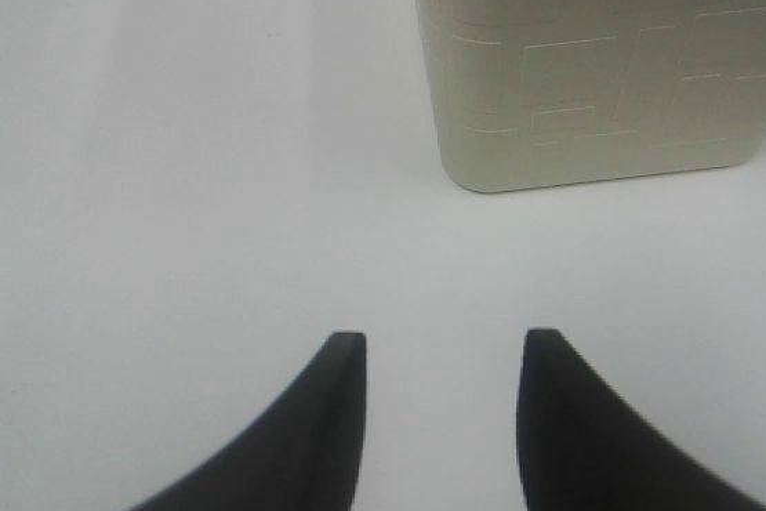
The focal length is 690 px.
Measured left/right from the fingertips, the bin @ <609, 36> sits 8.6 cm to the right.
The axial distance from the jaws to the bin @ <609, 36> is 24.1 cm.
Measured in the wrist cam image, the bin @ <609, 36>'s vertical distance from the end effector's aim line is 2.7 cm up.
